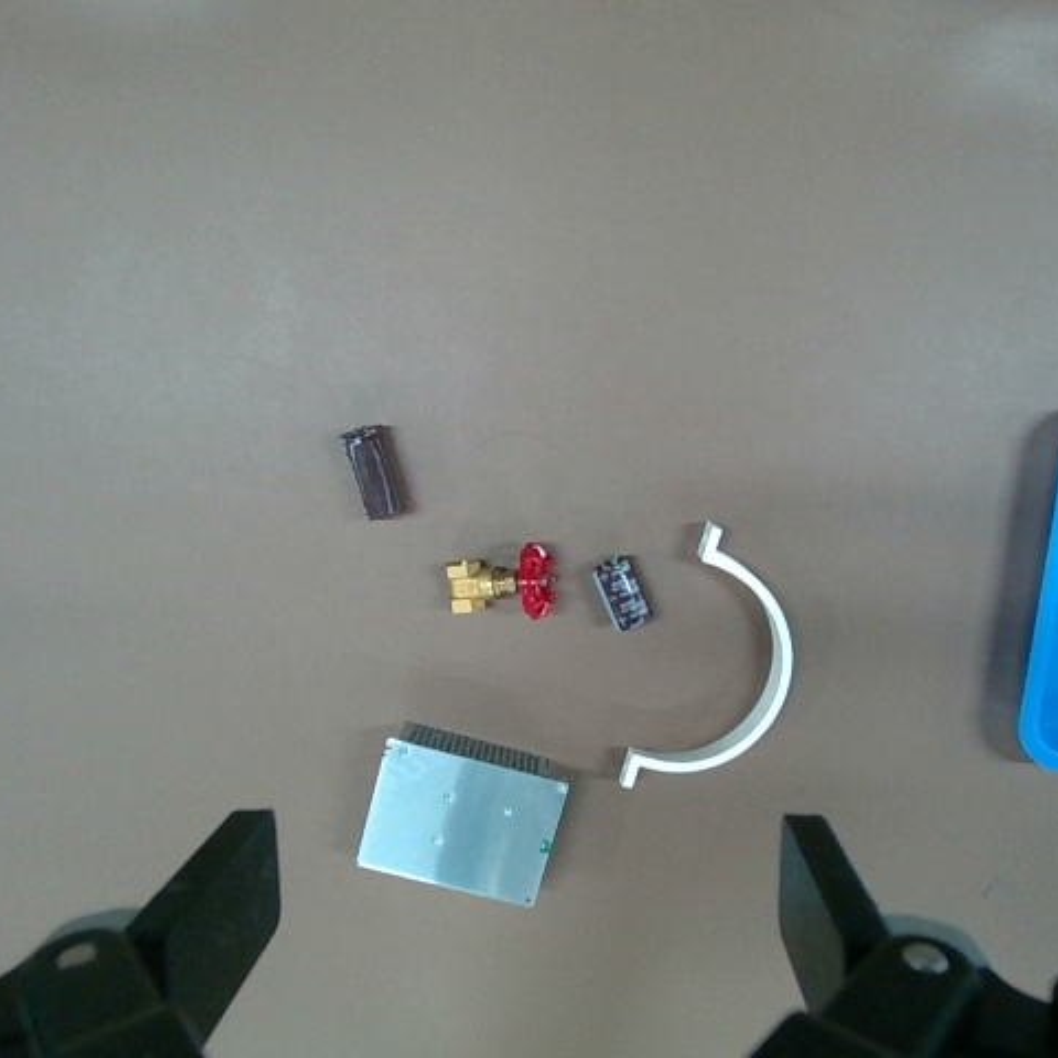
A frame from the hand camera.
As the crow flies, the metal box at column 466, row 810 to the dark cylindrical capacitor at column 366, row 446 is 26 centimeters.
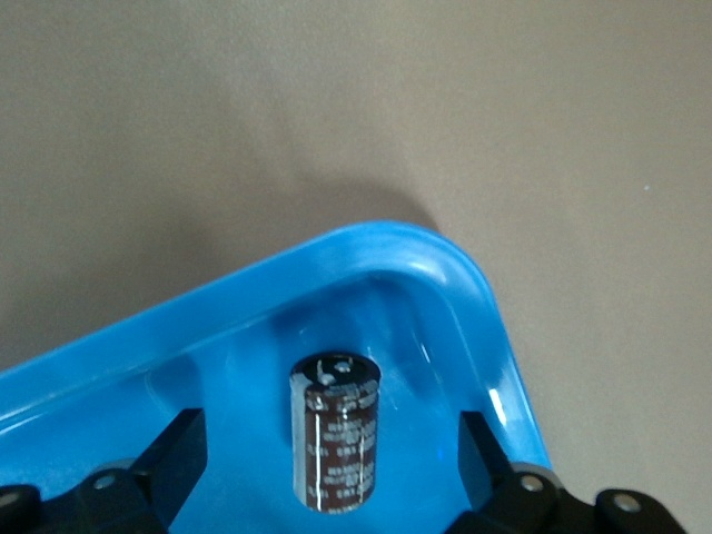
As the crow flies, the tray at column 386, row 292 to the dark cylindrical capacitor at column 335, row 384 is 4 centimeters.
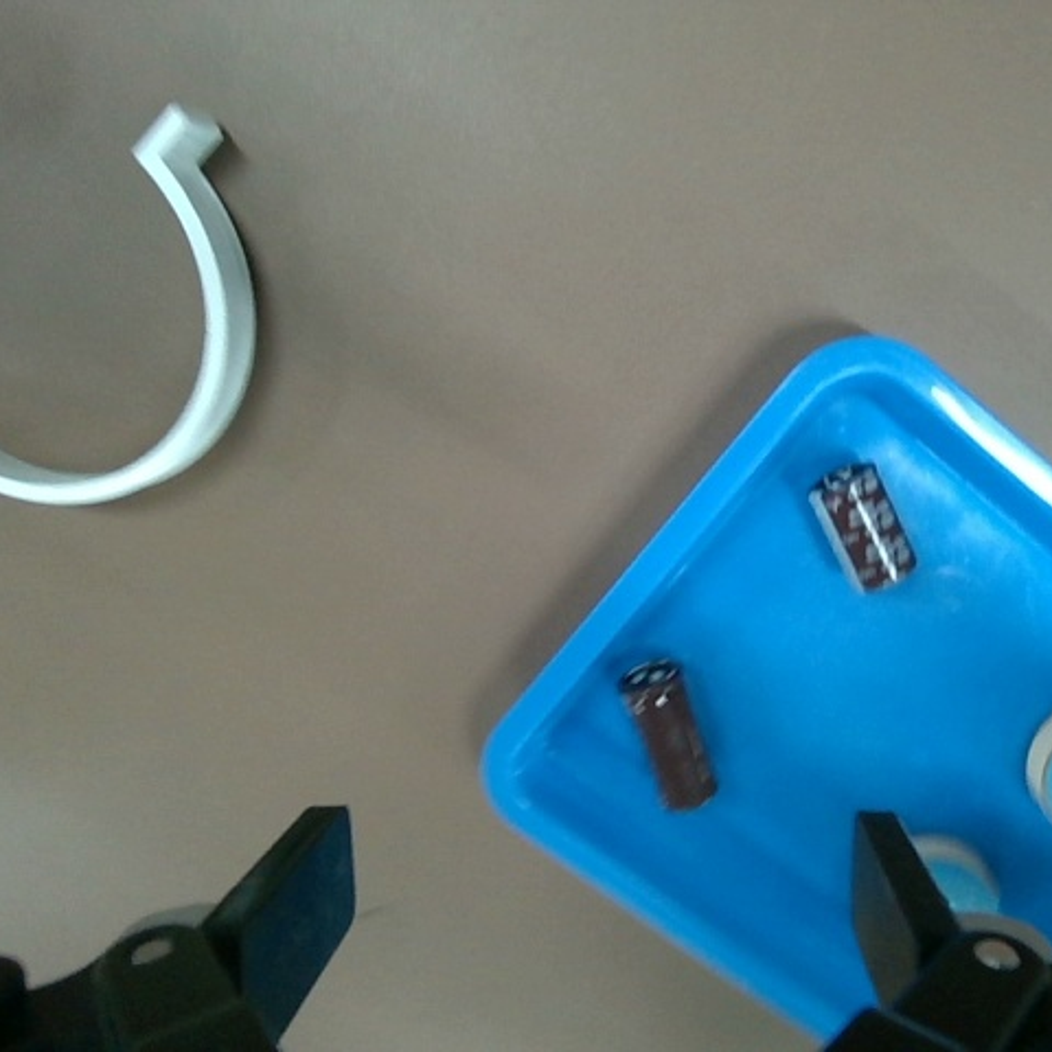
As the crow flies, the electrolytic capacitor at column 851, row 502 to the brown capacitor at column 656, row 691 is 11 centimeters.
